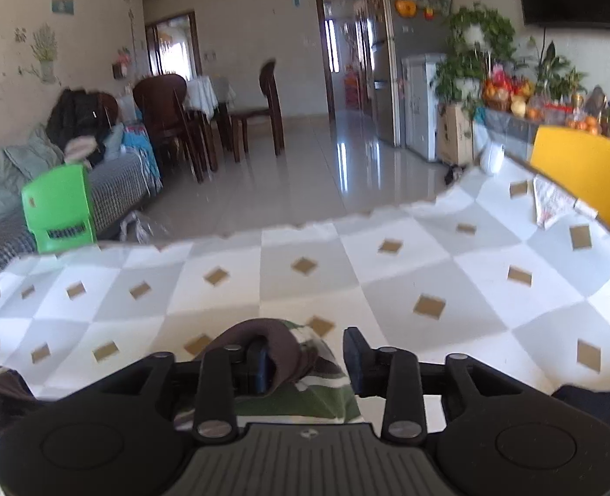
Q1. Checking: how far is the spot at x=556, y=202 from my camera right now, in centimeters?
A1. I'd estimate 46.4 centimeters.

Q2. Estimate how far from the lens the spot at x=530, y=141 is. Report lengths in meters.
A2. About 1.101 meters.

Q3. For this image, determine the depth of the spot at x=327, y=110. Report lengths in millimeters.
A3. The spot at x=327, y=110 sits about 4243 millimeters away.

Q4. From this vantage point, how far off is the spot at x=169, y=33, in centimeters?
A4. 354.3 centimeters, roughly.

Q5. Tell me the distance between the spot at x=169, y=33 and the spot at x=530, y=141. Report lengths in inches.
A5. roughly 179.5 inches

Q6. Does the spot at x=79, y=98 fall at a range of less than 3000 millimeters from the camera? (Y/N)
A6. Y

